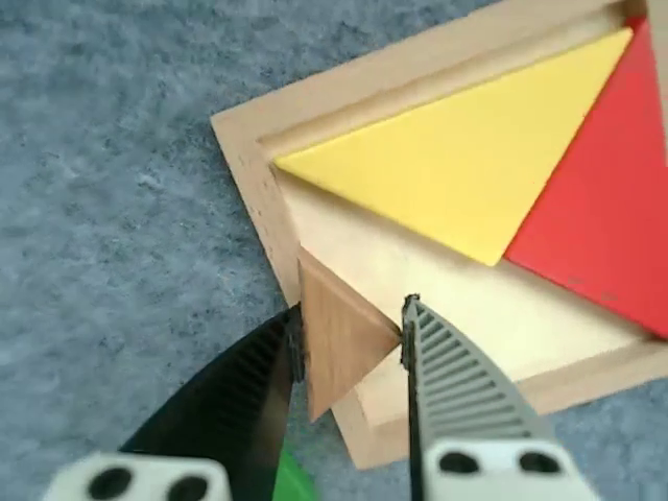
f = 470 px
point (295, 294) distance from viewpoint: 13.7 centimetres.
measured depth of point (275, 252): 13.2 centimetres.
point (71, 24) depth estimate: 12.1 centimetres.
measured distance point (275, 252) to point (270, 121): 3.5 centimetres.
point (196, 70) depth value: 12.5 centimetres.
